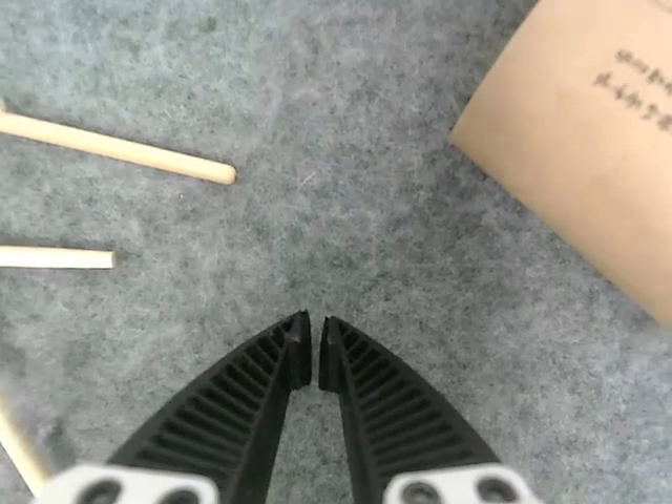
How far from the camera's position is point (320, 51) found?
143 mm

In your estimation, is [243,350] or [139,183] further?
[139,183]

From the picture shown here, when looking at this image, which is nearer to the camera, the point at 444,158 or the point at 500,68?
the point at 500,68

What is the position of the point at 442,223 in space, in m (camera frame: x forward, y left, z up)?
(0.141, -0.028, 0.009)

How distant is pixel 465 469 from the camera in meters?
0.076

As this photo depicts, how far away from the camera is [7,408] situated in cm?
12.8

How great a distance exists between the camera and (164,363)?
13.2 cm

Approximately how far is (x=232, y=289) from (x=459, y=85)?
0.091 m

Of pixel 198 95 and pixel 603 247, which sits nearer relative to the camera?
pixel 603 247

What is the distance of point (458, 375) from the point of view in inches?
5.43

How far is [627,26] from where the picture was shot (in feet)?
0.276

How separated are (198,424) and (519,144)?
89 millimetres

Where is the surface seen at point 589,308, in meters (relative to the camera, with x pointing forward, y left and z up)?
(0.142, -0.073, -0.017)

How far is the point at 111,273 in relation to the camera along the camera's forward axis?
0.133 m

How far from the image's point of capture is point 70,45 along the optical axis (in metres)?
0.138

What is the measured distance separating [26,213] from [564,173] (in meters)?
0.140

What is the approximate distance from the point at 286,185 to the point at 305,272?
0.026 meters

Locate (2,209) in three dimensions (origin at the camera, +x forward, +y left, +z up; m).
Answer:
(0.133, 0.097, 0.012)

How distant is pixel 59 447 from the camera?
128mm

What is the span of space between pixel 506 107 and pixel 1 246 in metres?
0.136

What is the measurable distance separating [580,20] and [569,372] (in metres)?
0.097
